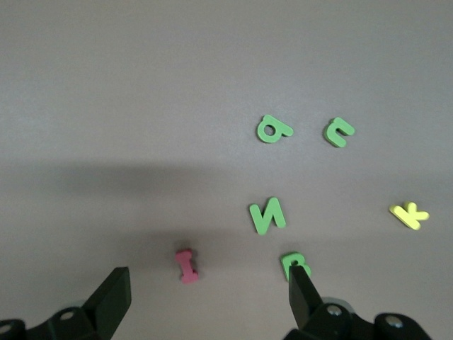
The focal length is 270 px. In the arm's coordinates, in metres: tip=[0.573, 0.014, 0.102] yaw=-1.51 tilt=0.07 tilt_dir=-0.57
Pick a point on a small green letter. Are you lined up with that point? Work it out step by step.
Small green letter: pixel (280, 127)
Going straight down, the gripper lands at: (211, 224)
Error right in the image ≈ 0.068 m
Error up in the image ≈ 0.095 m
Image right, in the arm's axes = (cos(yaw), sin(yaw)) = (cos(-1.51), sin(-1.51)) = (0.061, -0.998)
Image up, in the arm's axes = (-sin(yaw), cos(yaw)) = (0.998, 0.061)
Move = error right * image right + error up * image up = 0.068 * (0.061, -0.998) + 0.095 * (0.998, 0.061) = (0.099, -0.062) m
New position = tip + move = (0.573, 0.014) + (0.099, -0.062) = (0.672, -0.048) m
Distance to move = sqrt(0.099^2 + (-0.062)^2) = 0.117 m
Lined up (within 0.02 m)? 0.117 >= 0.02, so no
